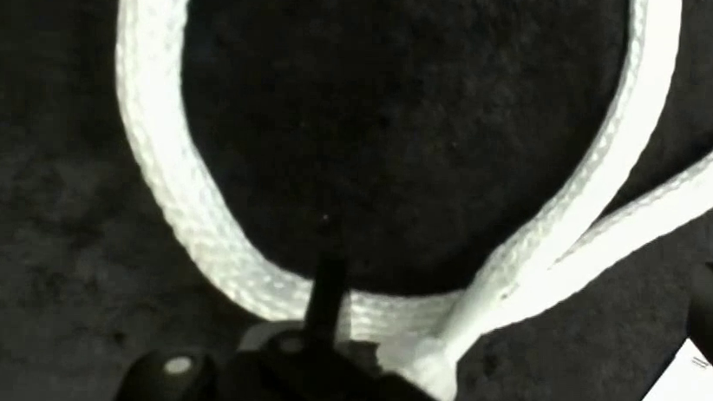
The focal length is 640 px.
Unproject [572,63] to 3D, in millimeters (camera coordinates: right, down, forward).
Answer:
(64, -40, 183)

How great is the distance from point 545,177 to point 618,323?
2.54 inches

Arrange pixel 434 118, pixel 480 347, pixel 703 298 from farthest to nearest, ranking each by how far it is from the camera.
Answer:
pixel 480 347 > pixel 434 118 > pixel 703 298

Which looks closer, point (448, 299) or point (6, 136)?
point (6, 136)

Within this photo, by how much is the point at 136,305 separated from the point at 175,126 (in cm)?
5.0

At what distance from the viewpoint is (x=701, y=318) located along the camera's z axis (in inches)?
5.90

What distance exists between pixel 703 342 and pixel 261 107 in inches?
4.89

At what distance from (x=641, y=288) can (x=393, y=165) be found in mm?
103

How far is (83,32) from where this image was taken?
15.2 cm

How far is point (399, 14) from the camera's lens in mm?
168

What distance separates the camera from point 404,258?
18.9 centimetres

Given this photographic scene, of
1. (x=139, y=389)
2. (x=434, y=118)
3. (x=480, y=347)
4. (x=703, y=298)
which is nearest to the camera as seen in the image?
(x=139, y=389)

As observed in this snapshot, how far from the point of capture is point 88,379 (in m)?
0.177

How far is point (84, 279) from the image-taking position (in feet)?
0.555

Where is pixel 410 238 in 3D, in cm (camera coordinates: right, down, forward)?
(1.6, 1.1, 18.8)

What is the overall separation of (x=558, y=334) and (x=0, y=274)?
16.5 centimetres

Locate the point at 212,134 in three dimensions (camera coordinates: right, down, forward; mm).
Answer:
(-37, -17, 166)

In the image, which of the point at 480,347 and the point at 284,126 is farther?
the point at 480,347

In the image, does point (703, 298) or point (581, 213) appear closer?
point (703, 298)

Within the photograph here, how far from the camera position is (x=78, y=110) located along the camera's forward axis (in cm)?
15.7

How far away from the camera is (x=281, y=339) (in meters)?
0.116

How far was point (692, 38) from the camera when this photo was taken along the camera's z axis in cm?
18.9

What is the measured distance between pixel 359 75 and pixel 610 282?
0.112 meters
